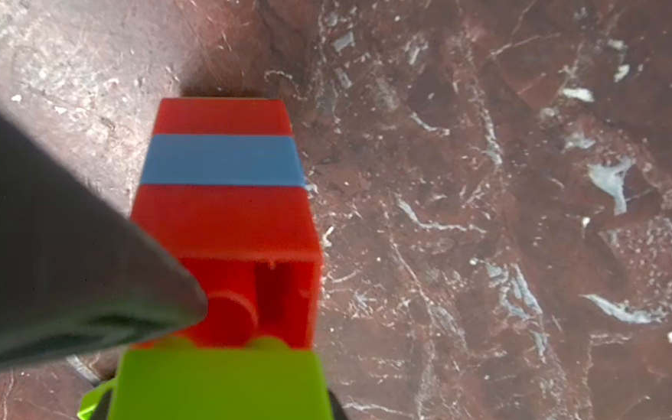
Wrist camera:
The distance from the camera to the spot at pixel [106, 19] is 15 centimetres.
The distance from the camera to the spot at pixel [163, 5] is 15 centimetres.
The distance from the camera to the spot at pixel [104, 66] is 16 centimetres.
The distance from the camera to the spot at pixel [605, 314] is 25 centimetres.
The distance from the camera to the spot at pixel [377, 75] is 18 centimetres.
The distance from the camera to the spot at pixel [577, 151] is 21 centimetres.
